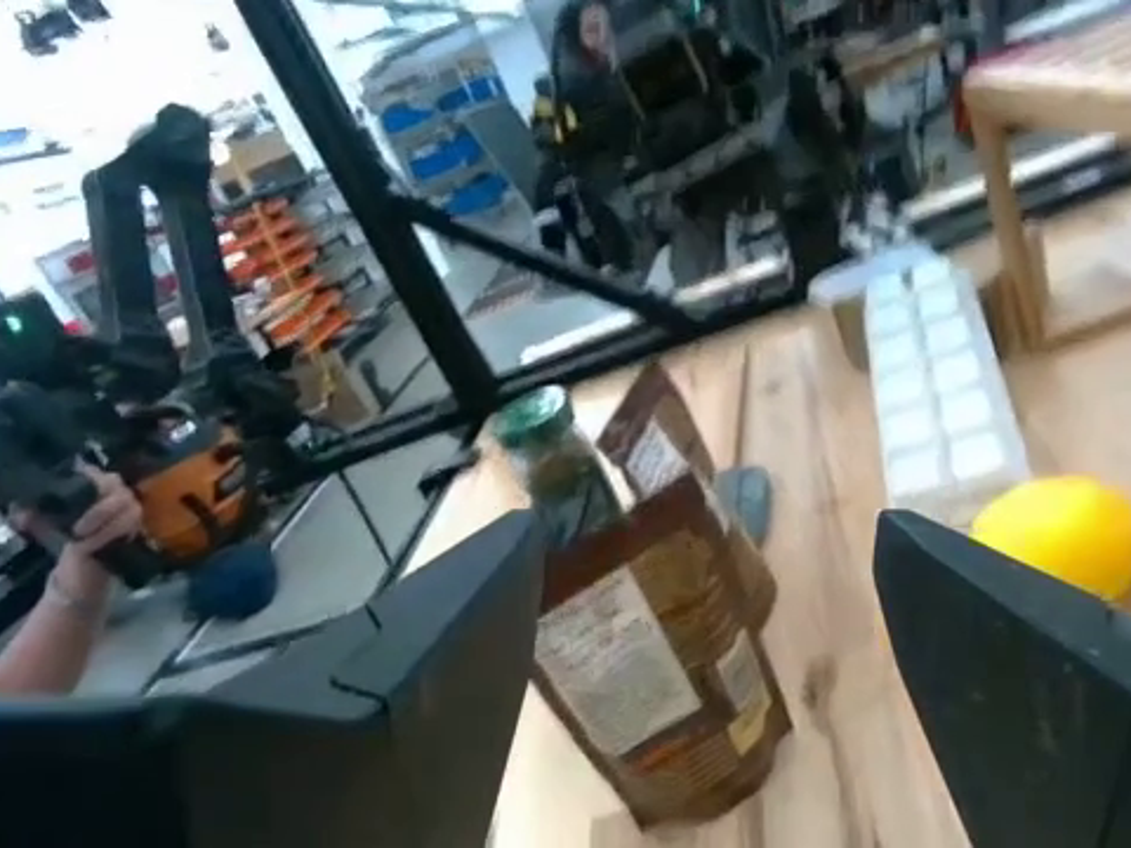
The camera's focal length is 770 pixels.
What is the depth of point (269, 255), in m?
4.004
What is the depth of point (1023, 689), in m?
0.073
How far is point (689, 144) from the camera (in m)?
0.423
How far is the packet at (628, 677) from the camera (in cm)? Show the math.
Real size ≈ 7.3 cm
Edge pixels: (555, 710), (751, 623)
Size in the image = √((751 − 555)² + (710 − 623)²) = 214 px
Depth = focal length × real size / size in the image = 770 × 7.3 / 214 = 26.3 cm
